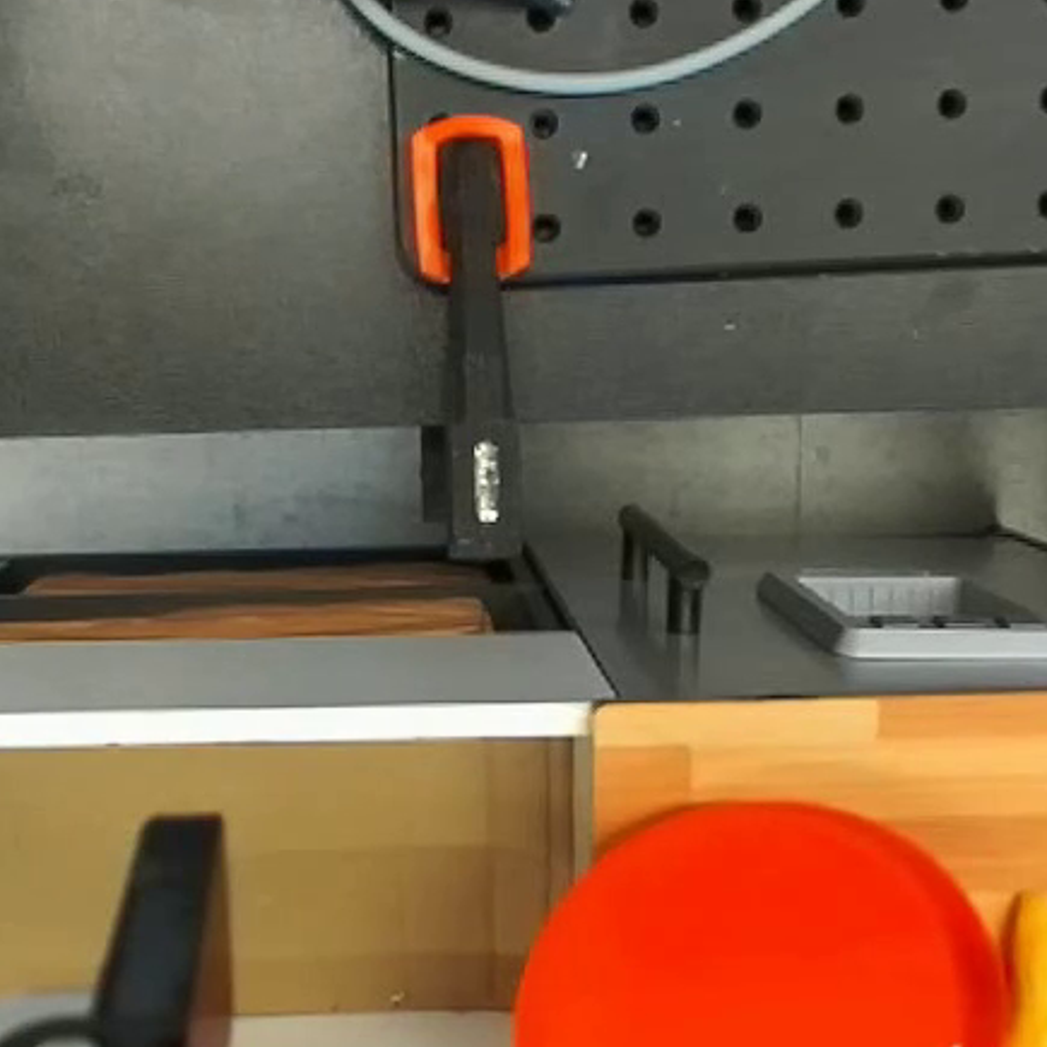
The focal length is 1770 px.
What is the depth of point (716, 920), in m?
0.67
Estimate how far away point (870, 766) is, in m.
0.67
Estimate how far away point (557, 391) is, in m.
0.48
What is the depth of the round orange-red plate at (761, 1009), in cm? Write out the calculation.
Physical span ~ 18.5 cm
Edges: (516, 1028), (1004, 1028)
Span in the image = 1004 - 516 = 488 px
Depth = focal length * physical span / span in the image = 1770 * 18.5 / 488 = 67.1 cm
